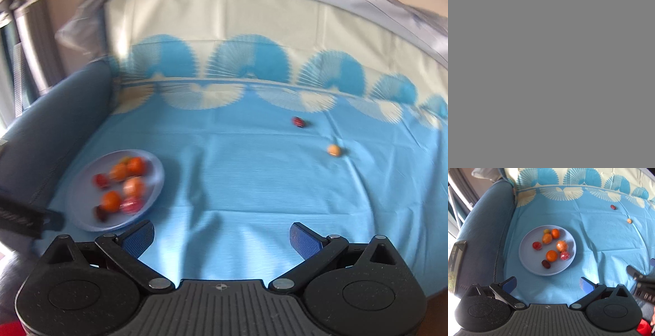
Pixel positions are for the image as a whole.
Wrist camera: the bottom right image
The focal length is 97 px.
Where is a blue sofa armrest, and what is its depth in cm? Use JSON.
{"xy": [483, 232], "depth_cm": 26.4}
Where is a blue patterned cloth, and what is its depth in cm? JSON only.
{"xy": [590, 245], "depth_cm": 32.5}
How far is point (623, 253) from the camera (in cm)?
29.4
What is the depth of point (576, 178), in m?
0.444
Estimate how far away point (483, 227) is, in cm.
27.0
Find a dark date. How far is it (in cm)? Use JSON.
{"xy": [546, 264], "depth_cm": 30.0}
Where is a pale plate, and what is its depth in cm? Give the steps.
Pixel: (528, 261)
Endpoints: (518, 250), (576, 250)
Apparent size = 576 - 518 = 58 px
Actual size ≈ 19.7 cm
Depth = focal length · actual size / apparent size = 97 · 19.7 / 58 = 32.9 cm
